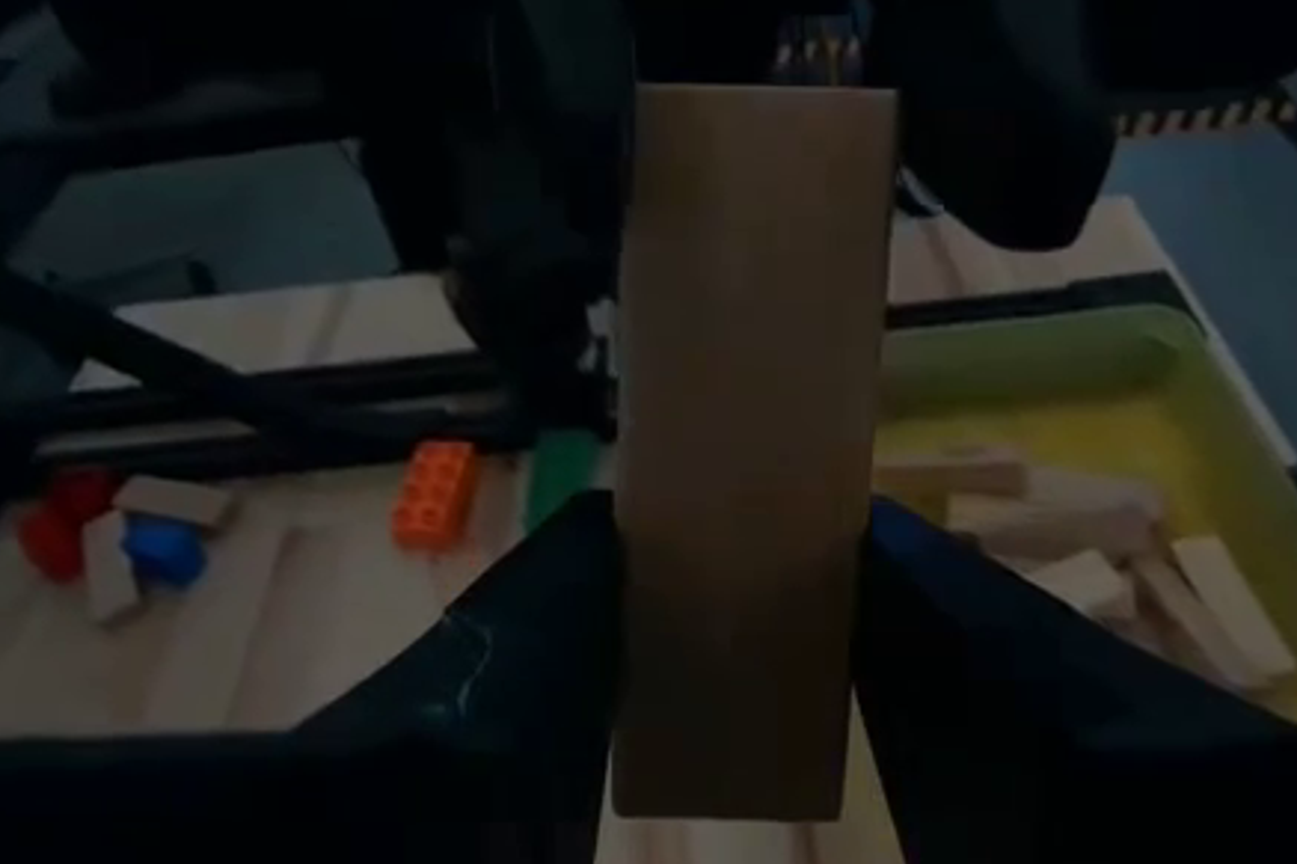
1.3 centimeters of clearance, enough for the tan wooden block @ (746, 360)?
No.

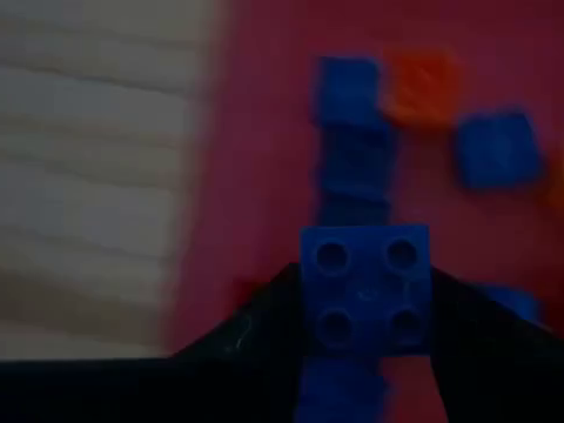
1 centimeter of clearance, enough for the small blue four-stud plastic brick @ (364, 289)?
No.

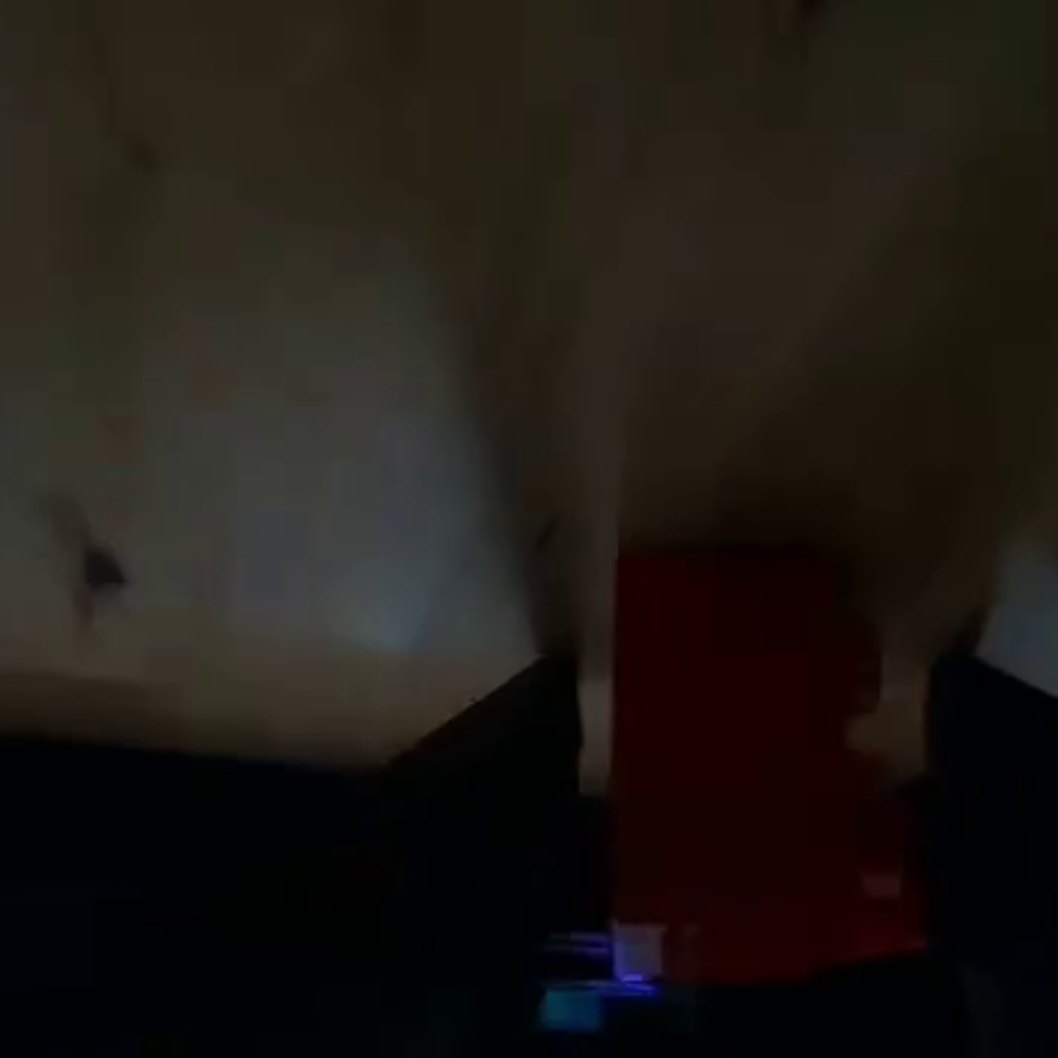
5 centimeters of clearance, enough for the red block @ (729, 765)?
Yes.

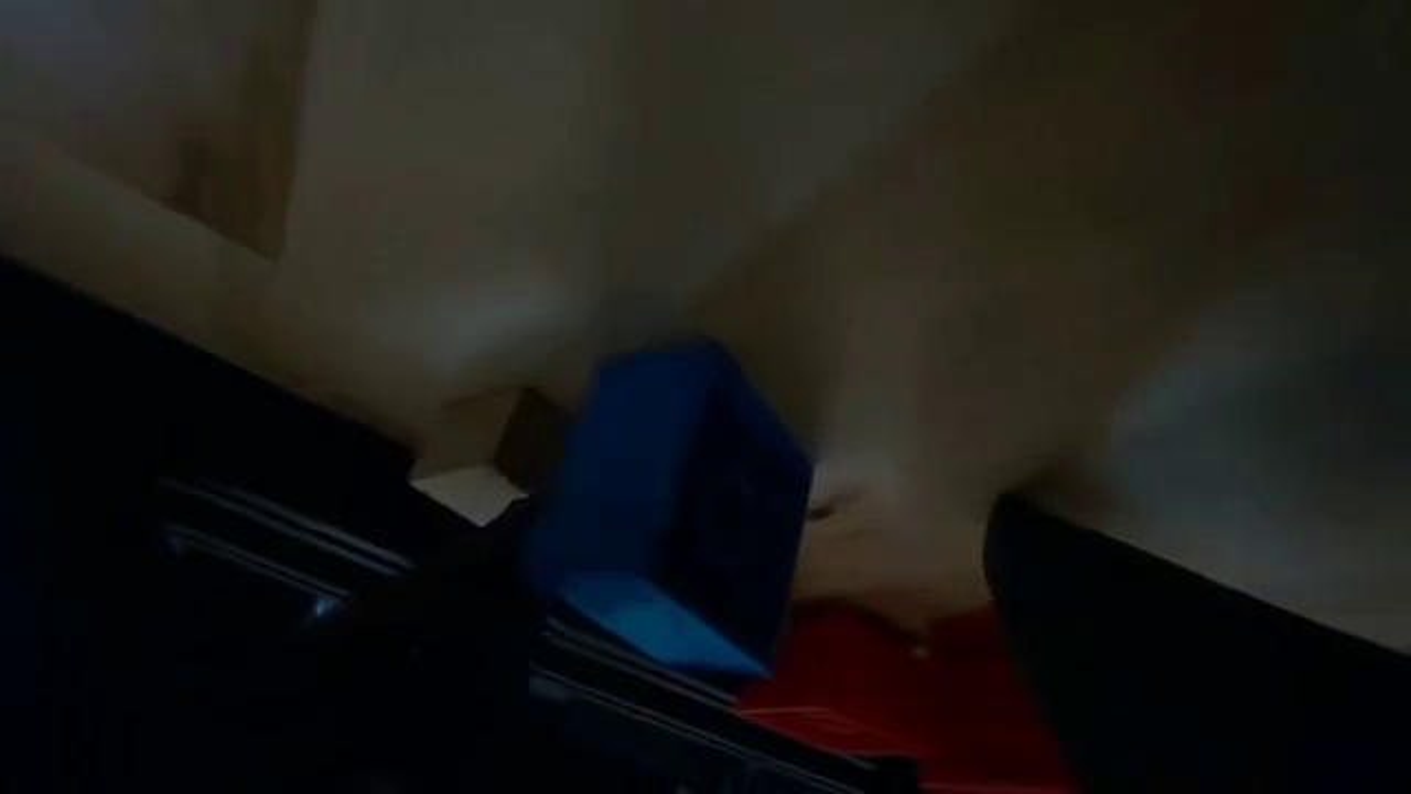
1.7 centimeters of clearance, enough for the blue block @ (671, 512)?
No.

